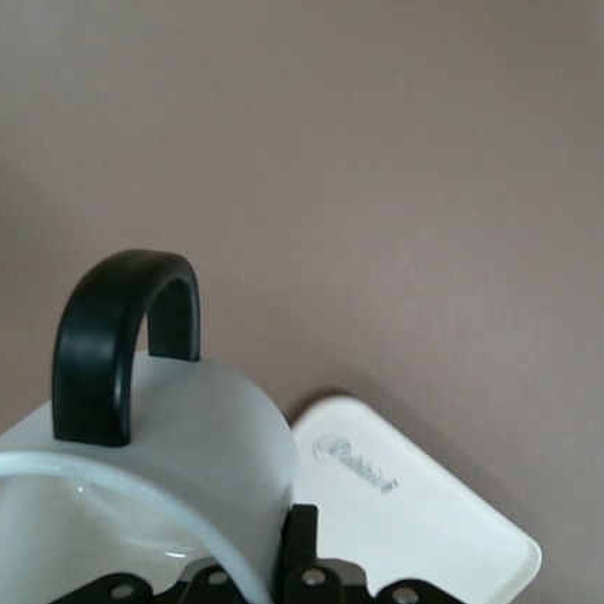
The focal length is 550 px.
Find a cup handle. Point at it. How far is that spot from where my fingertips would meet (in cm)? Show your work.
Where the fingertips would meet: at (282, 555), depth ~ 16.4 cm
Cup handle: at (137, 283), depth ~ 11.8 cm
Ahead = object depth - fingertip depth = 11.8 - 16.4 = -4.6 cm
Right of the fingertips ~ -2.8 cm
Down from the fingertips ~ -7.6 cm
Straight-line distance = sqrt(ahead**2 + right**2 + down**2) = sqrt((-4.6)**2 + (-2.8)**2 + (-7.6)**2) = 9.3 cm
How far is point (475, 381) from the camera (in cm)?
47.0
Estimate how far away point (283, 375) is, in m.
0.432
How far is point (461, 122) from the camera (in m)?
0.399
